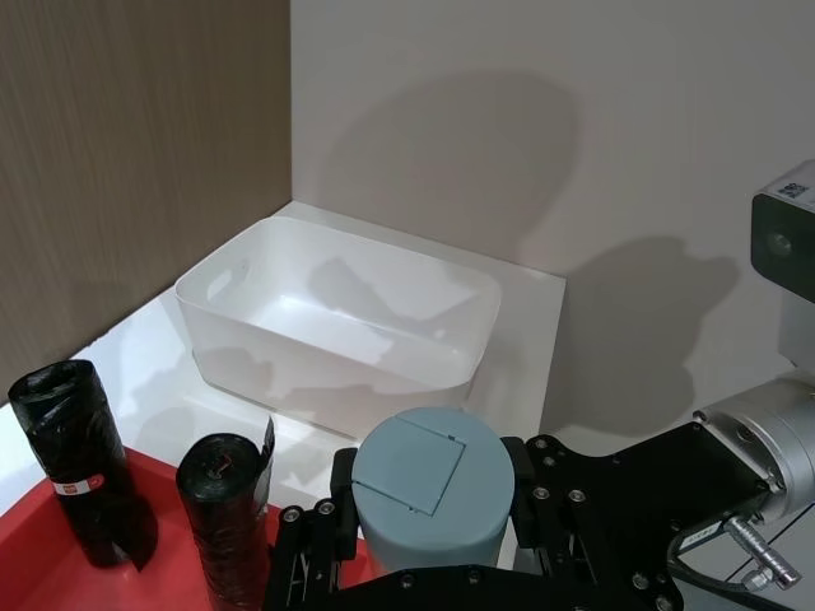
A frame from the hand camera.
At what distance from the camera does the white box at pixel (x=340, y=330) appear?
63.5 cm
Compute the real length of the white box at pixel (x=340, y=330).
33.3 cm
